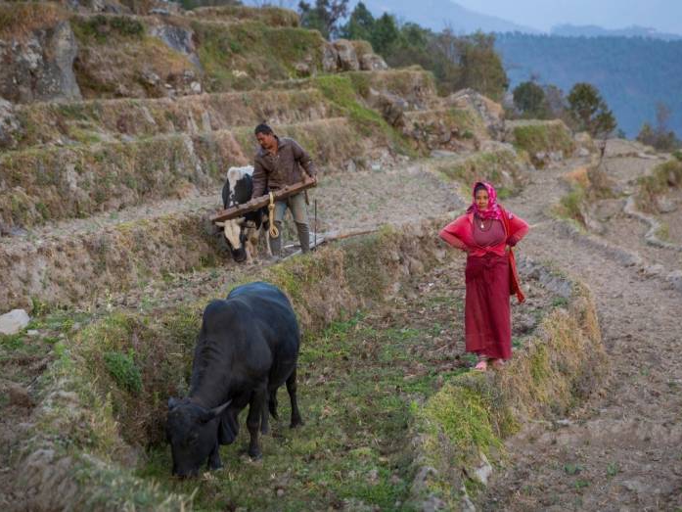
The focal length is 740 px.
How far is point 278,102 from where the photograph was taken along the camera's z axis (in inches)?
1009

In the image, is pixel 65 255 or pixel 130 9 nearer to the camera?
pixel 65 255

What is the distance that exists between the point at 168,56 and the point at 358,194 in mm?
9958

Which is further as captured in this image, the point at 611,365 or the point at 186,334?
the point at 611,365

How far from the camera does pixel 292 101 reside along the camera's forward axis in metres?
26.5

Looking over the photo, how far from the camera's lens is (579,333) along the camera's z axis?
461 inches

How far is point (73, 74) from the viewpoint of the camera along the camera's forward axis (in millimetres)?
21620

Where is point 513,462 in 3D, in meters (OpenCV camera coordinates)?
(1.99, 2.38, 8.52)

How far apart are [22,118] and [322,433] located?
37.2 feet

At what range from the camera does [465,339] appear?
32.7 feet

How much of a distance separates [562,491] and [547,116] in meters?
64.4

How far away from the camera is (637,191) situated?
35916 millimetres

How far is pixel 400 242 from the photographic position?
14.8 metres

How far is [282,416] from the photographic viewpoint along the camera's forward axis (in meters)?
8.64

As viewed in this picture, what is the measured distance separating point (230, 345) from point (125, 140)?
12131 millimetres

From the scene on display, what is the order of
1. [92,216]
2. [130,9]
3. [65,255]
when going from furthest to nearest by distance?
[130,9], [92,216], [65,255]

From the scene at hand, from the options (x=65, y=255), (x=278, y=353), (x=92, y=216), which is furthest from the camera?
(x=92, y=216)

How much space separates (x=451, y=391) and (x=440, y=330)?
2718 millimetres

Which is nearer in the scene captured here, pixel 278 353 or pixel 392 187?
pixel 278 353

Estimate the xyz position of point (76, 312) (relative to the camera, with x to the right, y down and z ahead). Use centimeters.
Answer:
(-337, 72, 941)

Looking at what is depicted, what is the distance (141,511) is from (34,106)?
543 inches

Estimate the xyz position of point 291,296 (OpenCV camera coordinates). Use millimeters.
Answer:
(-756, 608, 11195)

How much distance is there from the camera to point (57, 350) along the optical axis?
7.37m
